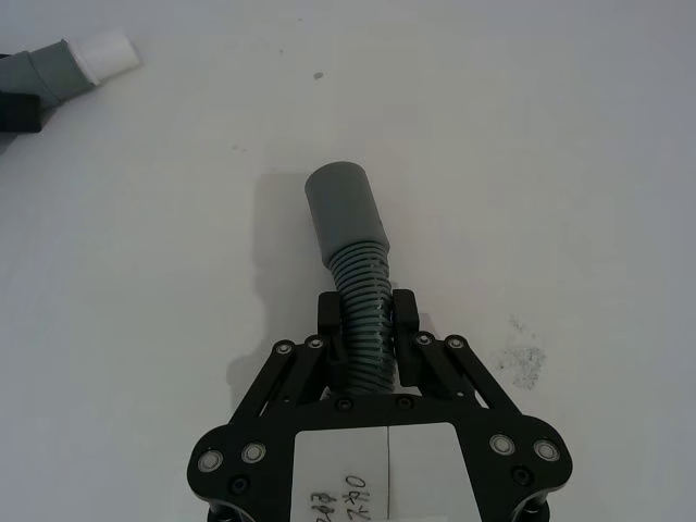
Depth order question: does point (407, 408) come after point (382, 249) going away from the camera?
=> no
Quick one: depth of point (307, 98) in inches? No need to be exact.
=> 8 inches
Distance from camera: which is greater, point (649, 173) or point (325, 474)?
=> point (649, 173)
